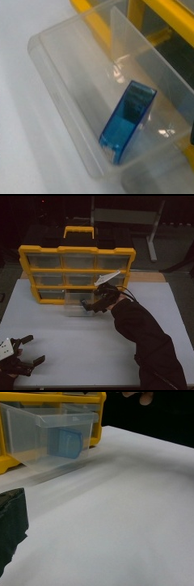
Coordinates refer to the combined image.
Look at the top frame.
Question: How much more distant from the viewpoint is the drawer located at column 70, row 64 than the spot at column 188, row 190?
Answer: Relative to the spot at column 188, row 190, the drawer located at column 70, row 64 is further back by 7.5 centimetres.

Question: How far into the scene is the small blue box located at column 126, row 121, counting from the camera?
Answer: From the lens, the small blue box located at column 126, row 121 is about 16.6 centimetres away.

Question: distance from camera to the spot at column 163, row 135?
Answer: The camera sees the spot at column 163, row 135 at a depth of 23.2 centimetres.

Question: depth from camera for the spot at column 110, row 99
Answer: The spot at column 110, row 99 sits 25.7 centimetres from the camera.

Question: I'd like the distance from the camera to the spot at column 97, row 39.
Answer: The camera is separated from the spot at column 97, row 39 by 29.3 centimetres.

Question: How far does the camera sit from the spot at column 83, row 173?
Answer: Measured from the camera, the spot at column 83, row 173 is 21.9 centimetres away.

